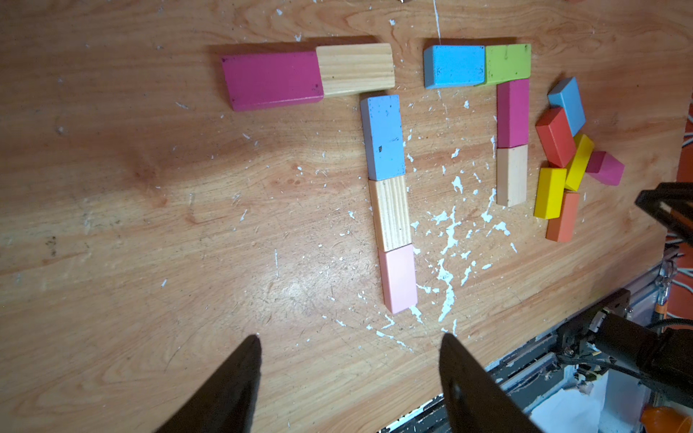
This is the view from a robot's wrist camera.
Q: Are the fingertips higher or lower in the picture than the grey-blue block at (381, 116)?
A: Lower.
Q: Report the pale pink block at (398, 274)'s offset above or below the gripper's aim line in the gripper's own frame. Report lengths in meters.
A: 0.063 down
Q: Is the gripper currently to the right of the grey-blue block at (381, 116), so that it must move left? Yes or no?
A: No.
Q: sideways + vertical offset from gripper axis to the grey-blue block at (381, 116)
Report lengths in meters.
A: 0.024 to the right; 0.063 up
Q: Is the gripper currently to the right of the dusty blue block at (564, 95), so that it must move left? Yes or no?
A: No.
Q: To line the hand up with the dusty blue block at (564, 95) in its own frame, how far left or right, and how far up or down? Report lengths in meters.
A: 0.240 to the right; 0.072 up
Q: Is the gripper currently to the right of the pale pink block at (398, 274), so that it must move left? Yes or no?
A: No.
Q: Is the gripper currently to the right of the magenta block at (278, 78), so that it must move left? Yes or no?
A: Yes.
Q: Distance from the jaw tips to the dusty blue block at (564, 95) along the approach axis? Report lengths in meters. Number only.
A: 0.233
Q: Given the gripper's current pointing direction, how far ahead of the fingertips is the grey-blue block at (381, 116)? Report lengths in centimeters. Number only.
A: 13.8
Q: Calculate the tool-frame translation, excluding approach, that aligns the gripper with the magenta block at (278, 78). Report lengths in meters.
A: 0.047 to the left; 0.088 up
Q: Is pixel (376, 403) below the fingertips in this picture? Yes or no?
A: Yes.
